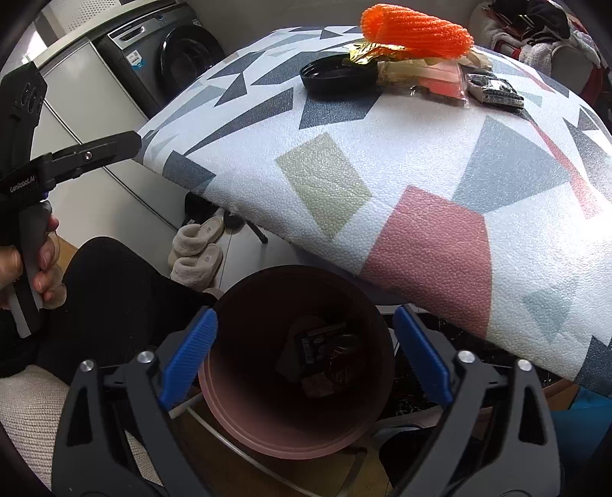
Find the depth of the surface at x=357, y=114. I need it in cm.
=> Its depth is about 18.8 cm.
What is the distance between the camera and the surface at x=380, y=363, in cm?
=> That's 24.8 cm.
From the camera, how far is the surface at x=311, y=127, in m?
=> It's about 0.193 m away.
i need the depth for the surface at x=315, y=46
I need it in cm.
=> The camera is 33.2 cm from the surface at x=315, y=46.
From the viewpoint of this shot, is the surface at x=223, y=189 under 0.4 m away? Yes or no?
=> yes
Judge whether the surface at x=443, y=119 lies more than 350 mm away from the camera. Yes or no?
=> no
